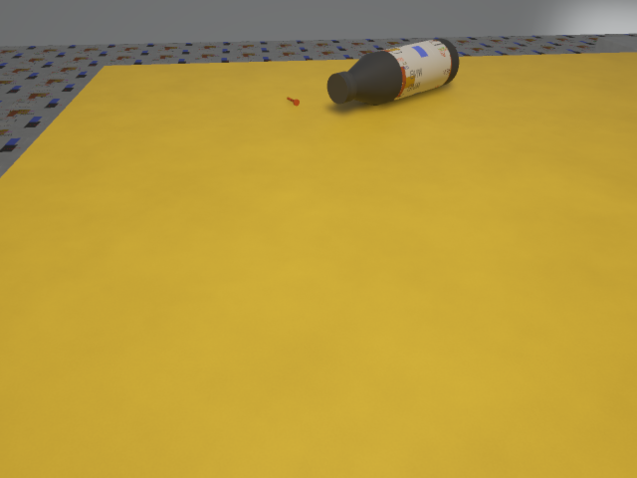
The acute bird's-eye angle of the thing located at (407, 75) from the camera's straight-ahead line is 48 degrees.
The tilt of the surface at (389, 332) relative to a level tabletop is 0 degrees.
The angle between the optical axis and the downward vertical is 57 degrees.
